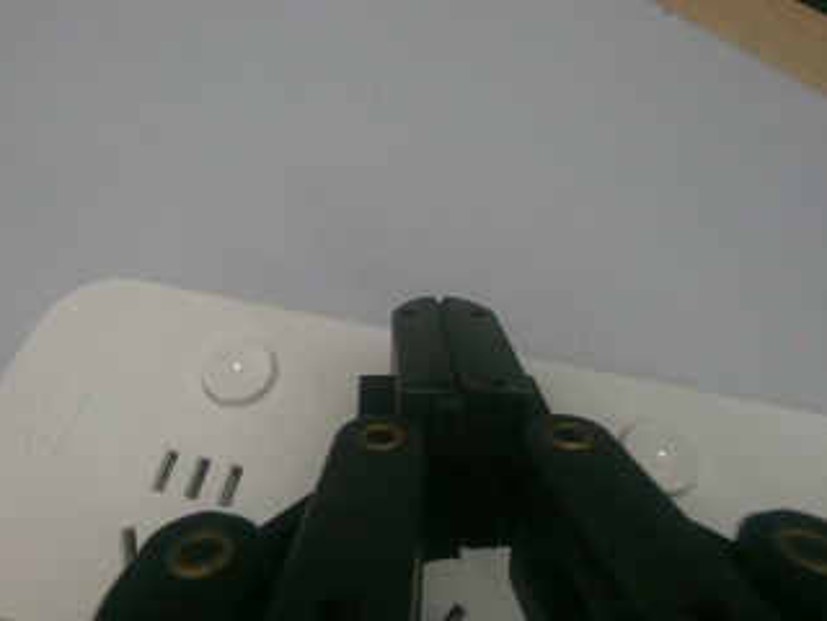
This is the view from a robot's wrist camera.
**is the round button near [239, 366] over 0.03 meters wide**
No

